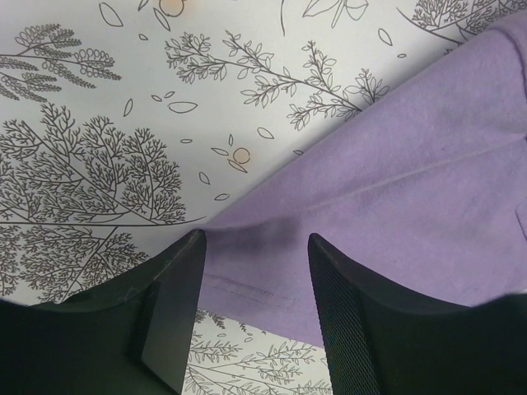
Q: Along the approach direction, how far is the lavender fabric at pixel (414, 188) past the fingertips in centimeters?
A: 2.9
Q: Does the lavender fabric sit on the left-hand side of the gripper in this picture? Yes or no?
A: No
